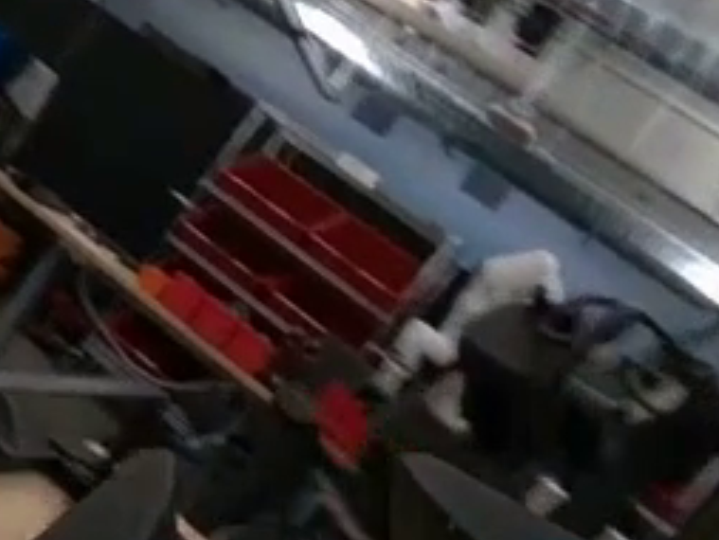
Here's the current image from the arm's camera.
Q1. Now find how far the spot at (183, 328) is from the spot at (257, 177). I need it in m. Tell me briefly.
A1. roughly 0.83 meters

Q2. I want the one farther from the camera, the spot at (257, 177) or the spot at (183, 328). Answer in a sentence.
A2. The spot at (257, 177) sits farther back.

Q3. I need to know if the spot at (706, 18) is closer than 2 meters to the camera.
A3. No.

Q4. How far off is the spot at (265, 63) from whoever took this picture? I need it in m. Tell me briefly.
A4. Estimated at 4.96 meters.

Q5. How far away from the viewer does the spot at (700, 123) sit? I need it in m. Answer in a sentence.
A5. It's about 4.29 meters away.

